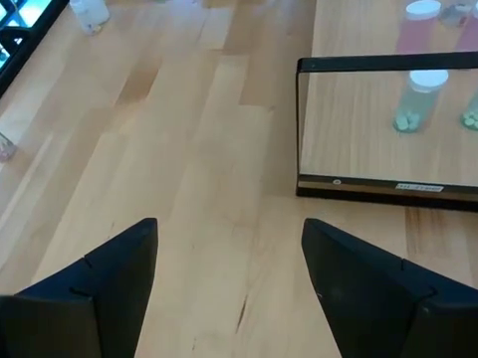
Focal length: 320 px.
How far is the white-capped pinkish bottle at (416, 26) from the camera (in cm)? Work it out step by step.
Real size ≈ 2.7 cm
Endpoints: (402, 23), (431, 30)
Size in pixels = √((431 − 402)² + (30 − 23)²) = 30 px
Depth = focal length × real size ÷ size in pixels = 320 × 2.7 ÷ 30 = 28.8 cm
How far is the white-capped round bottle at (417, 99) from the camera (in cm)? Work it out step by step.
Real size ≈ 2.8 cm
Endpoints: (403, 94), (434, 105)
Size in pixels = √((434 − 403)² + (105 − 94)²) = 33 px
Depth = focal length × real size ÷ size in pixels = 320 × 2.8 ÷ 33 = 27.2 cm
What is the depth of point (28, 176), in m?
0.454
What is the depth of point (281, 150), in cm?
38.1
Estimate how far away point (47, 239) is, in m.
0.390
